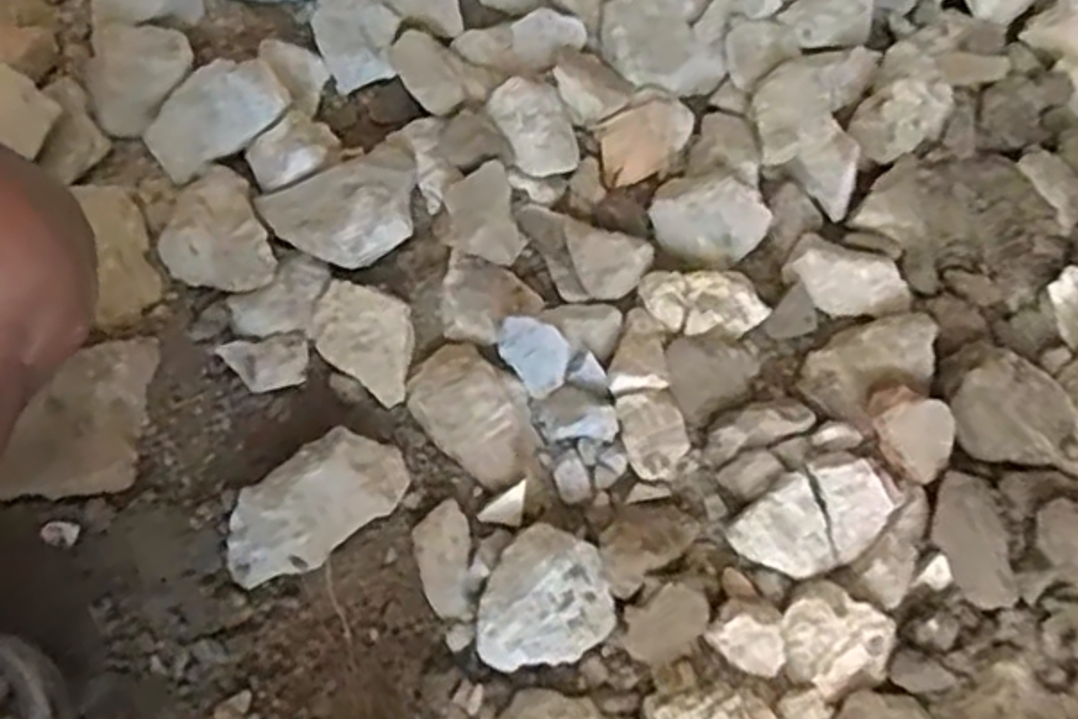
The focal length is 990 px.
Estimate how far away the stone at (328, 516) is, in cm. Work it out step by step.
Edges: (227, 569), (397, 450)
True size ≈ 13.1 cm
Apparent size = √((397 - 227)² + (569 - 450)²) = 208 px
Distance from the camera = focal length · true size / apparent size = 990 · 13.1 / 208 = 62.4 cm
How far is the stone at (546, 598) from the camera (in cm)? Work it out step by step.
Edges: (543, 523), (543, 666)
True size ≈ 8.7 cm
Apparent size = 666 - 523 = 143 px
Distance from the camera = focal length · true size / apparent size = 990 · 8.7 / 143 = 60.2 cm
